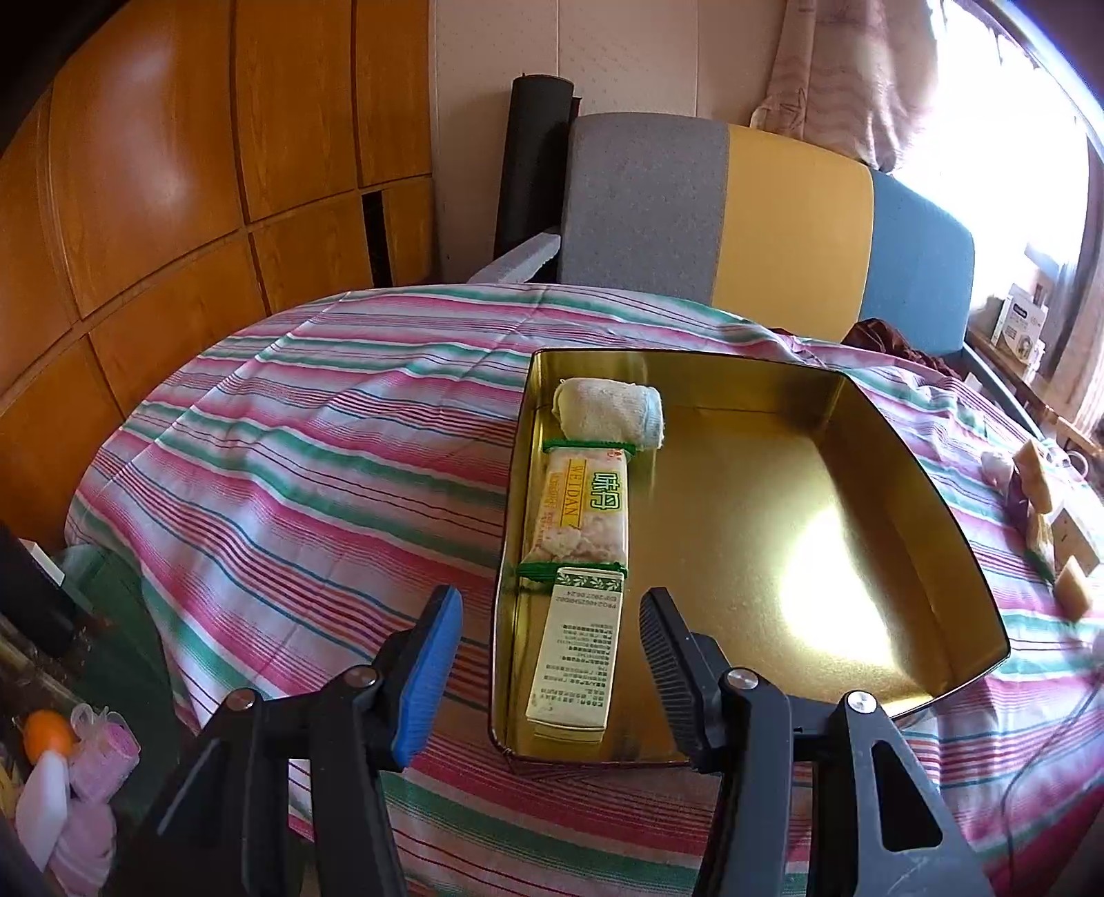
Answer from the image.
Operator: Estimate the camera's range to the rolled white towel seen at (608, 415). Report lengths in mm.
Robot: 273 mm.
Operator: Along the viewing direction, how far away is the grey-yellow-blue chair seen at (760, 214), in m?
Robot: 0.736 m.
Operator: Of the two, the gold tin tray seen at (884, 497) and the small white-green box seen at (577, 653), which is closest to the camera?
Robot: The small white-green box.
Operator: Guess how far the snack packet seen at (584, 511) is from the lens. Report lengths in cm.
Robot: 22.8 cm.
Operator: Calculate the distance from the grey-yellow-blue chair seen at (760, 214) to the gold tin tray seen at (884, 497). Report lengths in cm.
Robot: 81.8 cm.
